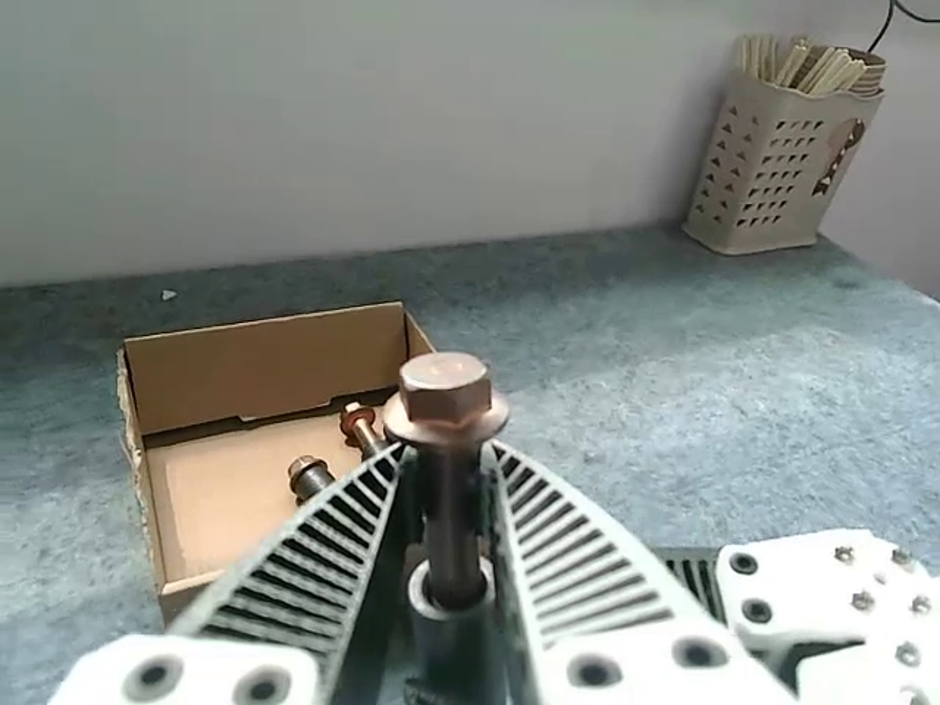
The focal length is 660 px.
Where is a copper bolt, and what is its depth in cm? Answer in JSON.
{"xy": [445, 400], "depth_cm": 11.5}
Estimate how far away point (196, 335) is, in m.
0.340
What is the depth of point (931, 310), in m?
0.618
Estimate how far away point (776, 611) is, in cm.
12.5
